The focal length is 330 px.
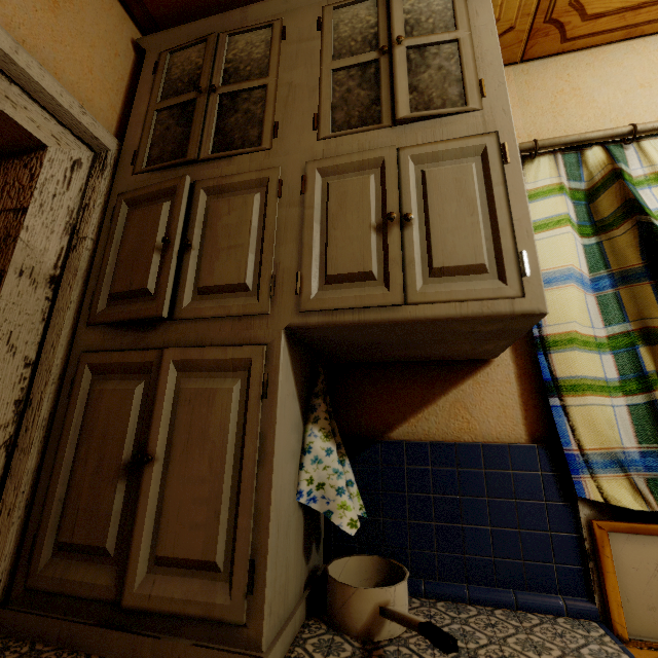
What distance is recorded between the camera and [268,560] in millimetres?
707

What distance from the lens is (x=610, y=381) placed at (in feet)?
3.46

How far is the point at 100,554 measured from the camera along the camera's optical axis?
0.80 m

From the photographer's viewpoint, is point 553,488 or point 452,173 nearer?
point 452,173

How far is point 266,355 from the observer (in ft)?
2.77

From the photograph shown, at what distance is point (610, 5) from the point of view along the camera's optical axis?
131 centimetres

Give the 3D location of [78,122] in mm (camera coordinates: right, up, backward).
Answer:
(-829, 682, -1089)

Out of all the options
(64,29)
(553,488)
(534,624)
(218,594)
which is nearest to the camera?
(218,594)

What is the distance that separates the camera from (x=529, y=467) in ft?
3.41

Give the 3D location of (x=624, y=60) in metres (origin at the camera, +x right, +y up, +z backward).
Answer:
(1.26, 1.14, -1.40)

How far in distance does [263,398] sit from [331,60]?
1.11m

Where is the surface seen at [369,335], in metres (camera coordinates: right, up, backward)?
(0.11, -0.02, -0.90)

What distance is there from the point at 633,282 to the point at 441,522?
1.03m

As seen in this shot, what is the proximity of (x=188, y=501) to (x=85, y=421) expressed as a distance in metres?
0.40

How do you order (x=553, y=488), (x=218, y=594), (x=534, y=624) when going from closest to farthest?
(x=218, y=594)
(x=534, y=624)
(x=553, y=488)

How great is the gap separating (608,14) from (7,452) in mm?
2603

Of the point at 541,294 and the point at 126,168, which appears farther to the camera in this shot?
the point at 126,168

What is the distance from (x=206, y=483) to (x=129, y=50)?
171cm

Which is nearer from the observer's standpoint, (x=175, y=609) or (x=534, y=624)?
(x=175, y=609)

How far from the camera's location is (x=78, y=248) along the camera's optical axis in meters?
1.08

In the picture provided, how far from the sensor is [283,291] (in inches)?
34.9

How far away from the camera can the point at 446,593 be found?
979mm

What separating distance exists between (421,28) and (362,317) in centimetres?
97
